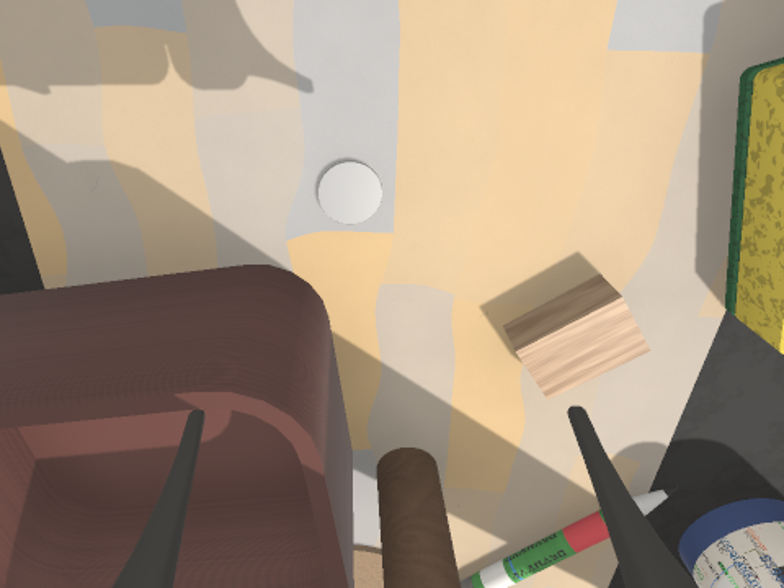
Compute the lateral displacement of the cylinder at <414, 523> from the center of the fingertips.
2.3 cm to the right

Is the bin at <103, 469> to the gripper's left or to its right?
left

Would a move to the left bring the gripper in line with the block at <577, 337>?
no

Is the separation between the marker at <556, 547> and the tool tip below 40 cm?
yes

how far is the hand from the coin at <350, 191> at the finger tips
10.5 cm

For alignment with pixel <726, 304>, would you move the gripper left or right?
right

